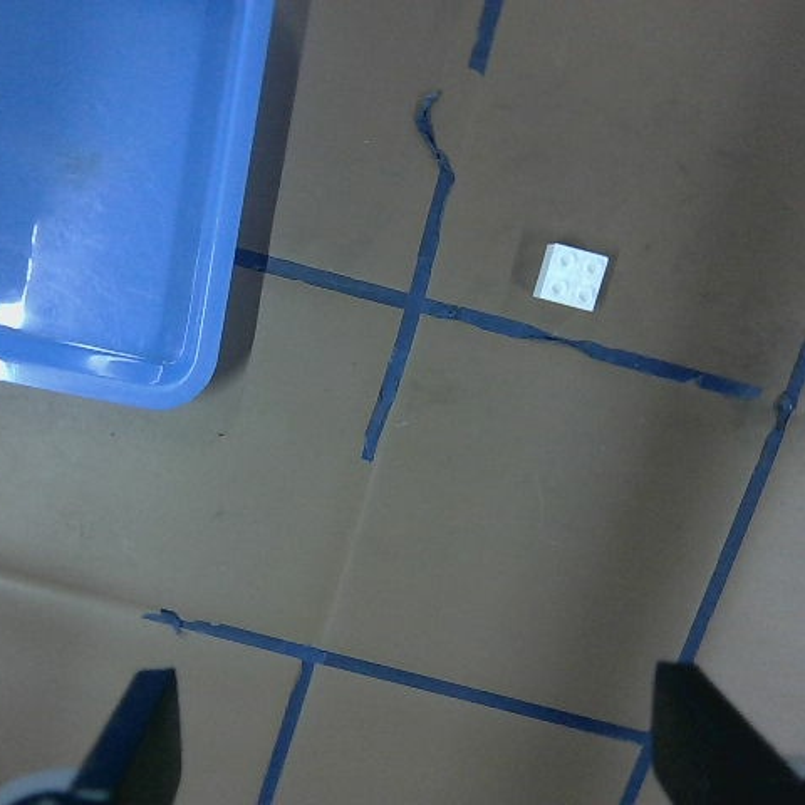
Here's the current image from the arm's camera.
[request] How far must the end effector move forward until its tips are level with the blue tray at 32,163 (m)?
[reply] Approx. 0.302 m.
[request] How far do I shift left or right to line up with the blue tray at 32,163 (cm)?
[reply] My estimate is 19.9 cm to the left.
